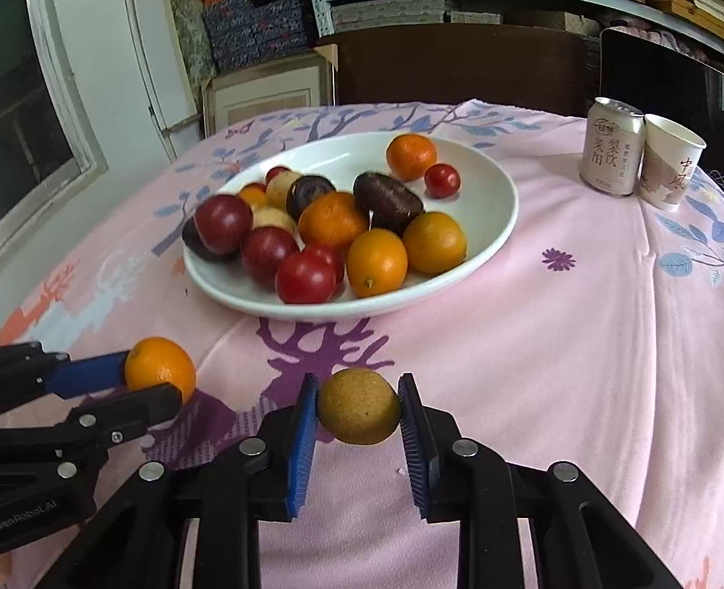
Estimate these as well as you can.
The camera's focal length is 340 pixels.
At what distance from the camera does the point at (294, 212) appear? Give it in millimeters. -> 245
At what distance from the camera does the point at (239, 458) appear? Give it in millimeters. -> 75
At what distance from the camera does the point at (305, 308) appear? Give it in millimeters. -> 160
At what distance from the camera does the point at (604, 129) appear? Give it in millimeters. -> 226
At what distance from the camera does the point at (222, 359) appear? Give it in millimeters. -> 191
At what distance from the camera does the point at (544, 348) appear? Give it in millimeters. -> 164
